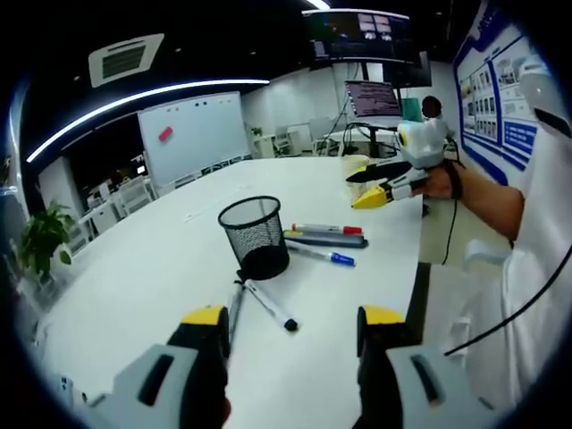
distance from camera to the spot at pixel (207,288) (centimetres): 26.0
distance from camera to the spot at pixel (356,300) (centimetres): 20.4
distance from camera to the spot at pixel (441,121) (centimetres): 19.1
